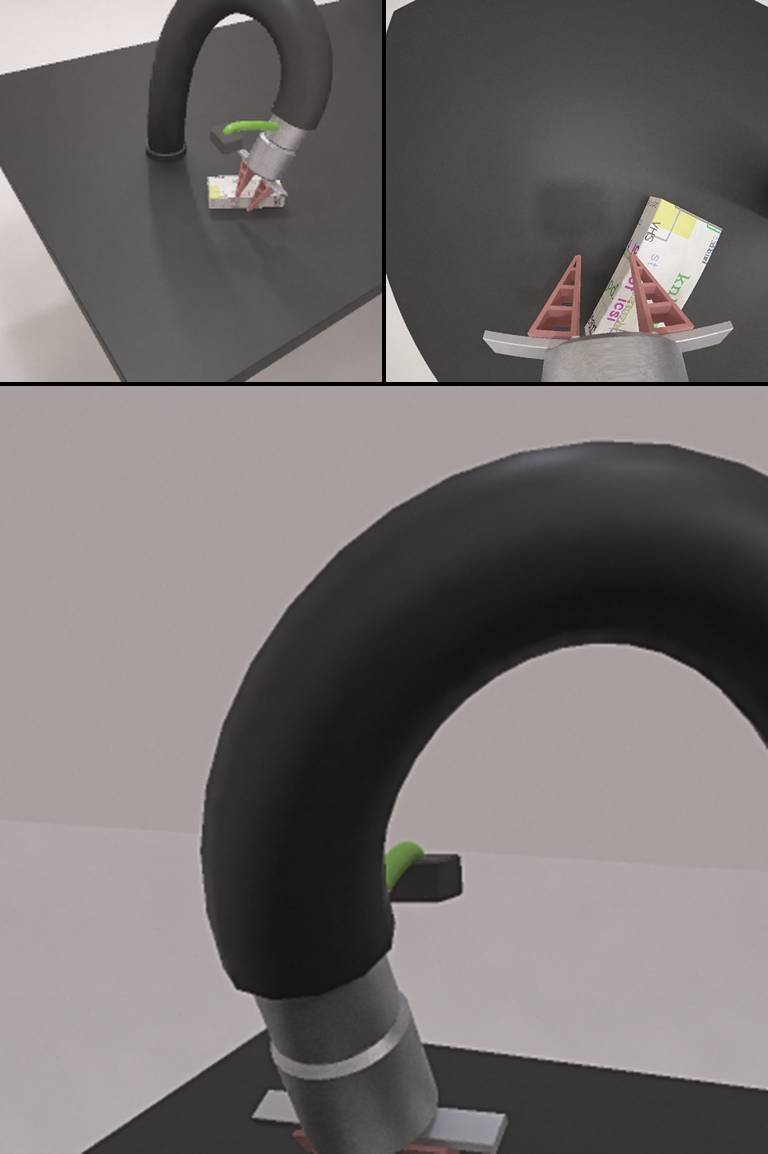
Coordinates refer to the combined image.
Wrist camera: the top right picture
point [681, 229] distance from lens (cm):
15.9
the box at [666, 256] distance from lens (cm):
16.0
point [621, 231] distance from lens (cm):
18.5
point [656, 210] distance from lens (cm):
16.0
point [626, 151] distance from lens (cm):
18.1
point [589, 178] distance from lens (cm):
18.2
